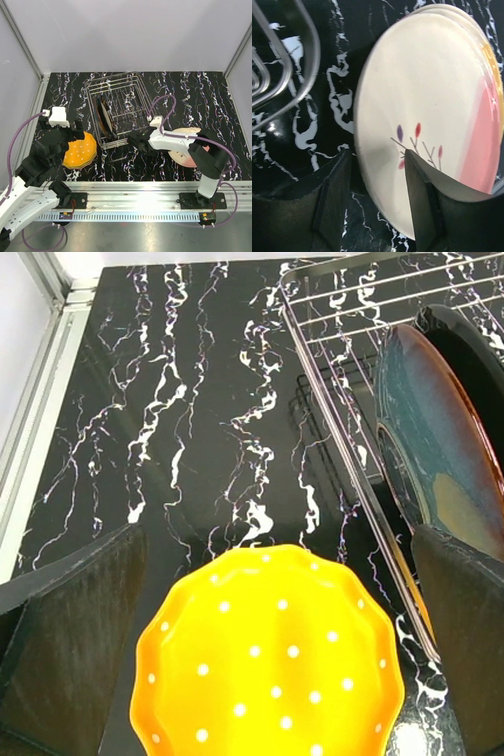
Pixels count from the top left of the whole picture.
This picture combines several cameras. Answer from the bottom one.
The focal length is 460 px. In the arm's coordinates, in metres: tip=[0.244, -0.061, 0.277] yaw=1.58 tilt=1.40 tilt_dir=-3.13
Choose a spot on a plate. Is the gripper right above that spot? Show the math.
Plate: at (271, 662)
Spot straight below the gripper: (298, 658)
Error right in the picture ≈ -0.020 m
Error up in the picture ≈ -0.004 m
Picture right, in the arm's axes = (cos(yaw), sin(yaw)) = (cos(1.58), sin(1.58)) = (-0.009, 1.000)
Picture up, in the arm's axes = (-sin(yaw), cos(yaw)) = (-1.000, -0.009)
Move = error right × picture right + error up × picture up = -0.020 × (-0.009, 1.000) + (-0.004) × (-1.000, -0.009) = (0.004, -0.020) m
Target = tip + move = (0.244, -0.061) + (0.004, -0.020) = (0.248, -0.081) m
Length of the move = √(0.004² + (-0.020)²) = 0.02040 m
Lined up (within 0.02 m)? 0.02040 ≥ 0.02, so no
